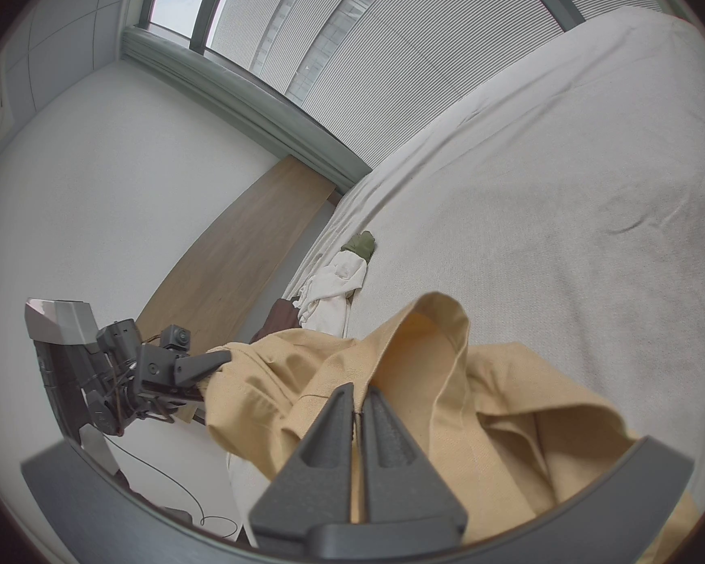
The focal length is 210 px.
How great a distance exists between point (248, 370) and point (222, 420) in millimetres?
45

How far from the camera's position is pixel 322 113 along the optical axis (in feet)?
3.402

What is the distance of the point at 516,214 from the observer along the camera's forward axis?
0.582 ft

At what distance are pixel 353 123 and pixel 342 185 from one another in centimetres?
39.2

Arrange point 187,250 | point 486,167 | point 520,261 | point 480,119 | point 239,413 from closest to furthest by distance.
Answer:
point 239,413 → point 520,261 → point 486,167 → point 480,119 → point 187,250

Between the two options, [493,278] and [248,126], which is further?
[248,126]

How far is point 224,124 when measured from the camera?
42.40 inches

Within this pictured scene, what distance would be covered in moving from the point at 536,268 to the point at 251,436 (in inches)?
9.97

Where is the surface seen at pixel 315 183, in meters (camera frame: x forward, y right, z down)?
(1.252, -0.238, -0.626)

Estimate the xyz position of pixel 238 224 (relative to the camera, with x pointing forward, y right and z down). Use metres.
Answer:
(0.938, -0.561, -0.278)

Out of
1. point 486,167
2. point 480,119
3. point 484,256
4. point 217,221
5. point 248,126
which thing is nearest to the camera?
point 484,256

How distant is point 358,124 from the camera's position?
40.37 inches

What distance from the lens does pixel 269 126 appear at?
103.4cm

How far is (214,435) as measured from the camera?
0.374 ft

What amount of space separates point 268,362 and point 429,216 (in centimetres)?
30.7

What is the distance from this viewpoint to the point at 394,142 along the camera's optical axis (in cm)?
103.2

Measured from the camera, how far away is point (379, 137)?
104.3 cm

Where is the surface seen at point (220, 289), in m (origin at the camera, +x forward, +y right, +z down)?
(0.824, -0.574, 0.033)

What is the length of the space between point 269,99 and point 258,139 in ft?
1.034

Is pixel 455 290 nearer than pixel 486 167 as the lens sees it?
Yes

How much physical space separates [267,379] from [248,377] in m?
0.015

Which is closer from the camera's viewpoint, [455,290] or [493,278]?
[493,278]

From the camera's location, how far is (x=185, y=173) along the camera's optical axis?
2.902ft
